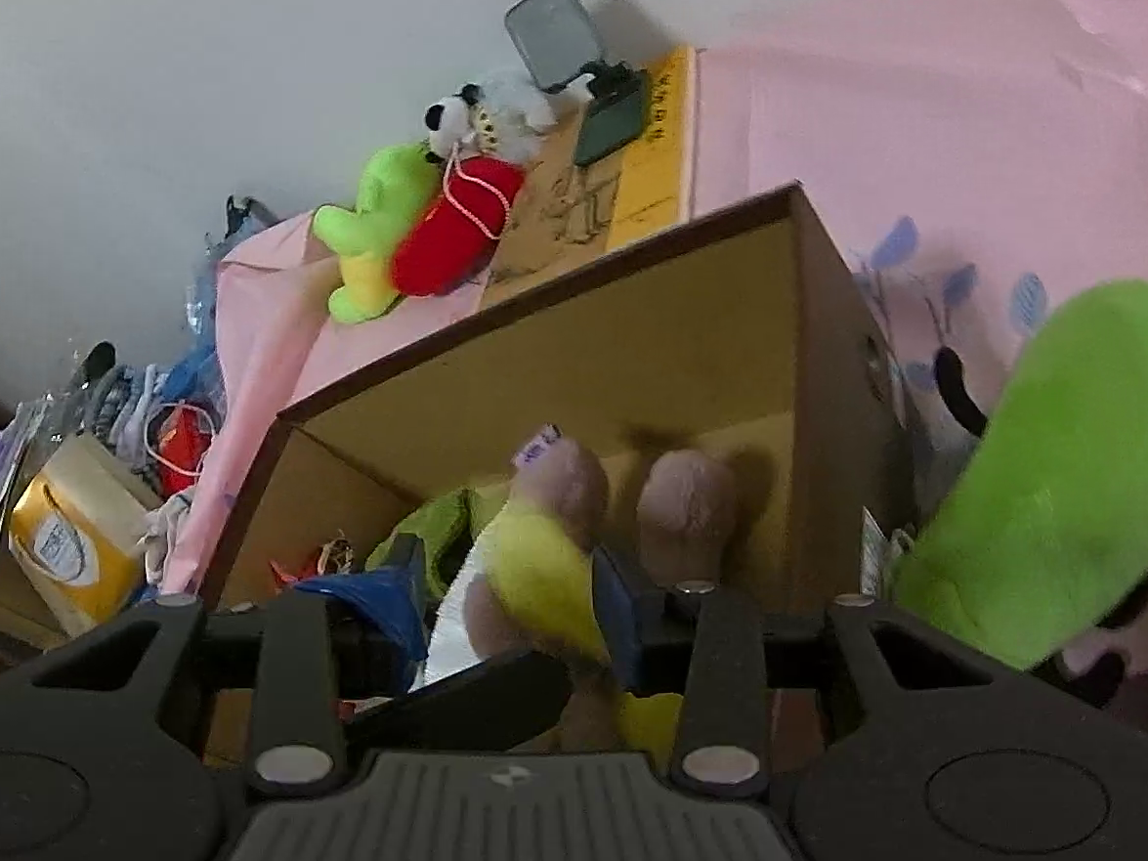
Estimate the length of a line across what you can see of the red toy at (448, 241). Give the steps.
True size ≈ 14.5 cm
Opposite edges: (417, 295), (498, 159)
Apparent size = √((498 - 417)² + (295 - 159)²) = 158 px
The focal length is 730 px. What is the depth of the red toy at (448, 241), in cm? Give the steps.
Depth = focal length · true size / apparent size = 730 · 14.5 / 158 = 67.0 cm
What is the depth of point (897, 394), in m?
0.246
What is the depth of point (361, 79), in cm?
69.4
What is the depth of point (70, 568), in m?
0.786
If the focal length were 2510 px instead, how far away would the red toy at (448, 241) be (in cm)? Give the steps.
Depth = focal length · true size / apparent size = 2510 · 14.5 / 158 = 230.3 cm
